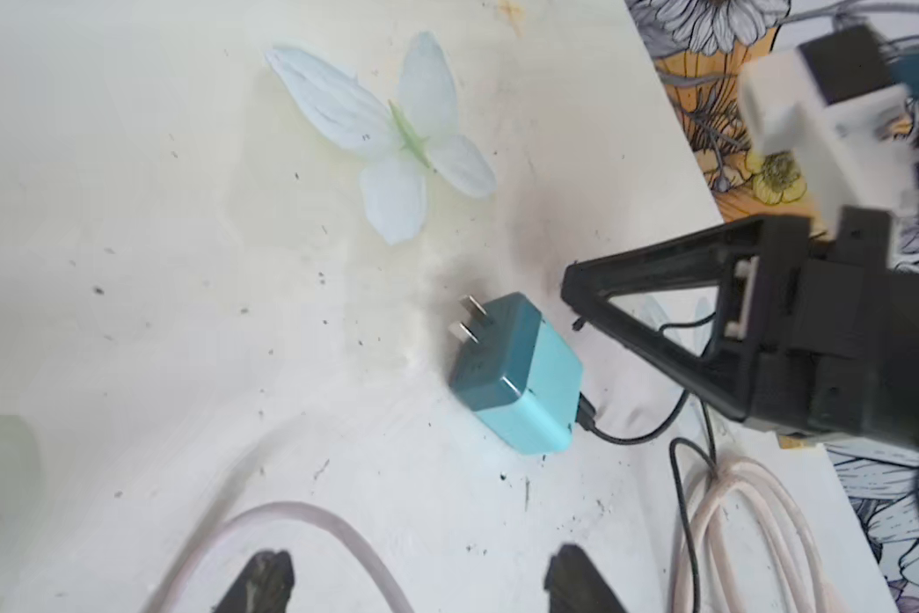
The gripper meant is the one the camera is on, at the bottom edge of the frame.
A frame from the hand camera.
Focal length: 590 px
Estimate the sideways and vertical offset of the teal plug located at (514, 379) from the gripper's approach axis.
3.6 centimetres right / 4.7 centimetres down
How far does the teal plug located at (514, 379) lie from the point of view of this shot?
21.3 centimetres
